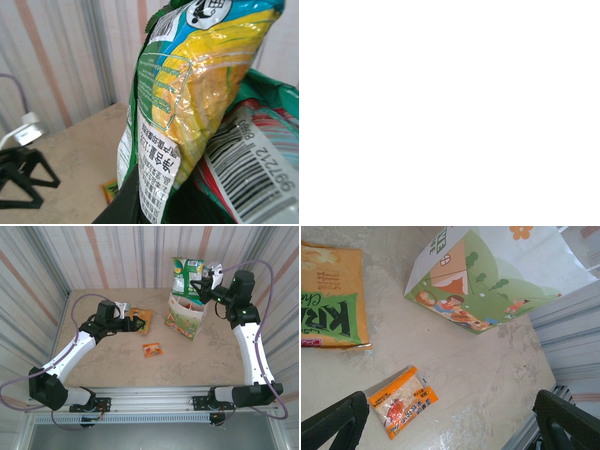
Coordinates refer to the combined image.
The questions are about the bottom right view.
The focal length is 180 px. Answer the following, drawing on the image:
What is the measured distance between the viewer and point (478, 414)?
0.401m

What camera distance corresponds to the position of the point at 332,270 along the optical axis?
26.0cm

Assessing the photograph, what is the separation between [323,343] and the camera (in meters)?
0.245

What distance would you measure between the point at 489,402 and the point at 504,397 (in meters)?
0.058

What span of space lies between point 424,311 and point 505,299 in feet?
0.565

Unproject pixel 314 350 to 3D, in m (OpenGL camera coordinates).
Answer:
(-0.192, -0.019, -0.258)

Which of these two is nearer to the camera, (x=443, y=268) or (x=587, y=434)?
(x=587, y=434)

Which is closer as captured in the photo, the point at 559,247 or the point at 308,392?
the point at 559,247

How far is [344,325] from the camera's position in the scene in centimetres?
26.1

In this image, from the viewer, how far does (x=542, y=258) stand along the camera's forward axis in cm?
22.3

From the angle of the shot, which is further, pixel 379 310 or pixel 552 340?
pixel 552 340

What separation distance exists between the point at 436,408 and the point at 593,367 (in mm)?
589

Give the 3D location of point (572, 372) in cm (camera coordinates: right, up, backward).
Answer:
(46.0, -13.1, -66.8)

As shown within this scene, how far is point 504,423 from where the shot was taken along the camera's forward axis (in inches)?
17.31

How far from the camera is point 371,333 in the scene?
1.026 ft

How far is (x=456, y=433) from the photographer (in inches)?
13.99

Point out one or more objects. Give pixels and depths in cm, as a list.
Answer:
- paper bag [497,296]: 30.0 cm
- small orange-red packet [404,401]: 29.8 cm
- orange packet [329,305]: 25.3 cm
